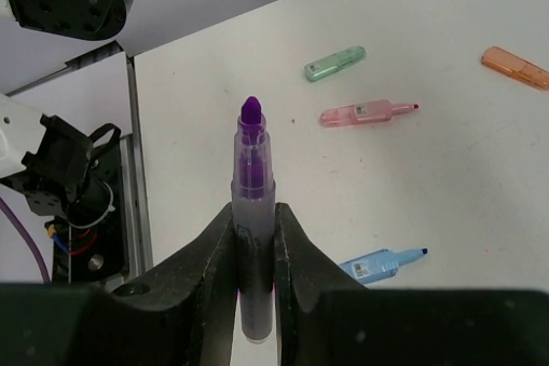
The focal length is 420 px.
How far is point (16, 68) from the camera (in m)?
0.704
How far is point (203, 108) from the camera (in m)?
0.596
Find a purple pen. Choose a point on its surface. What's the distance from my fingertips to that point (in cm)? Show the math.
Where the fingertips would meet: at (258, 213), depth ~ 14.9 cm
Purple pen: at (252, 187), depth ~ 10.3 cm
Forward = object depth - fingertip depth = 10.3 - 14.9 = -4.6 cm
Right of the fingertips ~ 0.1 cm
Down from the fingertips ~ -1.1 cm
Straight-line distance = sqrt(forward**2 + right**2 + down**2) = sqrt((-4.6)**2 + 0.1**2 + (-1.1)**2) = 4.7 cm
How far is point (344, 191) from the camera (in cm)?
47.3
